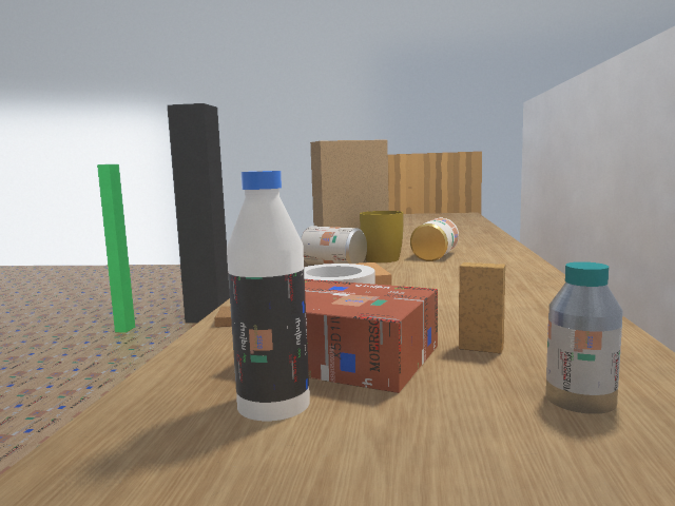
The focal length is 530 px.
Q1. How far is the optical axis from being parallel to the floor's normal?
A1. ~80 degrees

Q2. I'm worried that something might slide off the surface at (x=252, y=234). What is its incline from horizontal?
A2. ~66 degrees

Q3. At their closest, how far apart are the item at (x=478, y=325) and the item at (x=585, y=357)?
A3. ~0.081 m

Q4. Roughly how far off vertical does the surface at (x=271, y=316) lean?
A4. ~0 degrees

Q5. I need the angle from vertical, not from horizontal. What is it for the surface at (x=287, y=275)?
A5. ~1 degree

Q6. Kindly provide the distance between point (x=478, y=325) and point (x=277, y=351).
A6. ~0.228 m

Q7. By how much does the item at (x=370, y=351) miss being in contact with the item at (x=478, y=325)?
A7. ~0.022 m

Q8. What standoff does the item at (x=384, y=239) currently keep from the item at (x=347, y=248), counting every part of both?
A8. ~0.015 m

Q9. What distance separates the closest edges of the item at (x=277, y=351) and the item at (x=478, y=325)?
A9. ~0.179 m

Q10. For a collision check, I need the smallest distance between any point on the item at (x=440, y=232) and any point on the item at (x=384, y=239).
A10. ~0.016 m

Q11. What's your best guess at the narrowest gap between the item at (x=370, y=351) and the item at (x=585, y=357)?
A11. ~0.111 m

